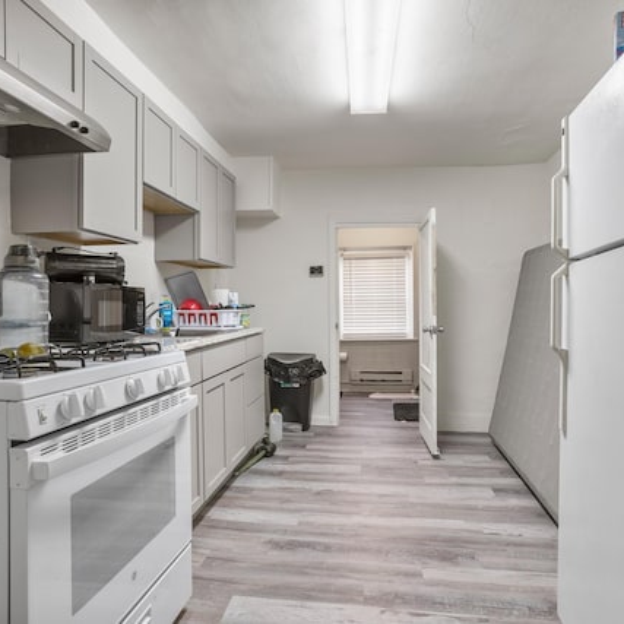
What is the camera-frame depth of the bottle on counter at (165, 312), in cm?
281.4
